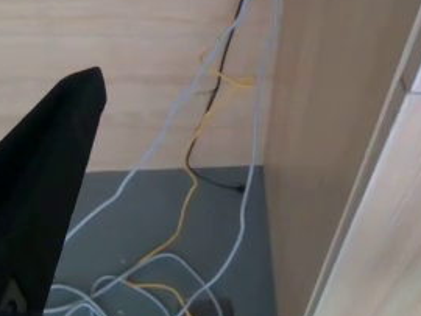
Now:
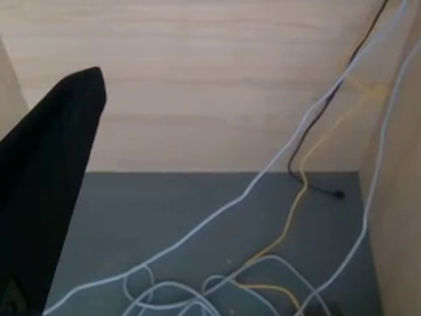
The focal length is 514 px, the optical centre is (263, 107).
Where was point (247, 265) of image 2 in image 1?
[140, 264]
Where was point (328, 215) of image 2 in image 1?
[227, 211]
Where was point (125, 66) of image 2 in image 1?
out of view
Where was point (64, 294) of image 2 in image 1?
out of view
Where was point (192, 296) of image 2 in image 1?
[79, 298]
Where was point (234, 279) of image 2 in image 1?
[125, 279]
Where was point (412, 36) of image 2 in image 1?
[277, 25]
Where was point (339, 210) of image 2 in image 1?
[238, 206]
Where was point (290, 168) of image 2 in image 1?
[191, 164]
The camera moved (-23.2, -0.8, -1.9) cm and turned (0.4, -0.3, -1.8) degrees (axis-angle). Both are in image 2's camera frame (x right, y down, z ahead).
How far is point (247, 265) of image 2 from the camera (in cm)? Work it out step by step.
Match in image 1: (140, 264)
Lens distortion: small
Corrected for the turn = (140, 264) rotated by (-0.4, 0.3, 1.8) degrees = (138, 264)
Shift in x = 138 − 247 = -109 px
Pixels from centre = 138 − 263 = -125 px
Depth = (focal length × move right − pixels from centre × move ahead) / shift = (514 × (-23.2) − (-125) × (-1.9)) / (-109) = (-11924.8 − 237.5) / (-109) = -12162.3 / (-109) = 111.6 cm
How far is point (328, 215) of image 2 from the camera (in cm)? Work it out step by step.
Match in image 1: (227, 211)
Lens distortion: small
Corrected for the turn = (227, 211) rotated by (-0.4, 0.3, 1.8) degrees = (226, 214)
Shift in x = 226 − 328 = -102 px
Pixels from centre = 226 − 263 = -37 px
Depth = (focal length × move right − pixels from centre × move ahead) / shift = (514 × (-23.2) − (-37) × (-1.9)) / (-102) = (-11924.8 − 70.3) / (-102) = -11995.1 / (-102) = 117.6 cm
